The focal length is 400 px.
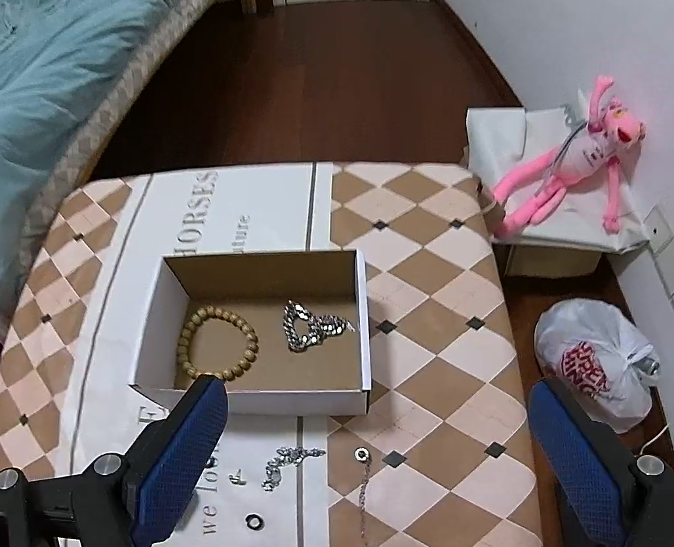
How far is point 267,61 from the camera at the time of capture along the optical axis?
157.0 cm

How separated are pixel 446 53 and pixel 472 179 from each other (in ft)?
4.718

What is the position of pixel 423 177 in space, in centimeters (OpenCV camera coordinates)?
(10.3, -11.6, 47.2)

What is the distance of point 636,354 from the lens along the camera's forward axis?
22.78 inches

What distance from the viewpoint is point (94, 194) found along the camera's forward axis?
1.621 feet

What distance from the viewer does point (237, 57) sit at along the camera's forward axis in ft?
5.282

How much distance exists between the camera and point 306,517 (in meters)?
0.275

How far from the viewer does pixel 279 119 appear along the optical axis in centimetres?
130.2

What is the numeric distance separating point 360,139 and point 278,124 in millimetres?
285

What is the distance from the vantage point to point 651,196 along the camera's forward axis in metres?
0.626

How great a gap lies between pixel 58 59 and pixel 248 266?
2.131 feet

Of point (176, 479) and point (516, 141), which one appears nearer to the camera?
point (176, 479)

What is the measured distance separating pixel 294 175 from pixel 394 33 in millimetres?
1646

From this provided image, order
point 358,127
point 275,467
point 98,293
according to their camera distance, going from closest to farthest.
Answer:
point 275,467, point 98,293, point 358,127

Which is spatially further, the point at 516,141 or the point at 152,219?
the point at 516,141

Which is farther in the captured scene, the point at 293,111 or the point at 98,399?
the point at 293,111

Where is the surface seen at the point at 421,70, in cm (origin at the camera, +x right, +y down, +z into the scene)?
(32.8, -83.0, 147.5)

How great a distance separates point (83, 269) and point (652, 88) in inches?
39.44

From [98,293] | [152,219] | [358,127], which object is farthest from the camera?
[358,127]

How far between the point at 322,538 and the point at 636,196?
85.3 cm

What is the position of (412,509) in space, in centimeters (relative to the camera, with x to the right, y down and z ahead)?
(5.4, 18.5, 27.3)

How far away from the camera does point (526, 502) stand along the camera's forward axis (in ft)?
0.865

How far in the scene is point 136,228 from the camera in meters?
0.452
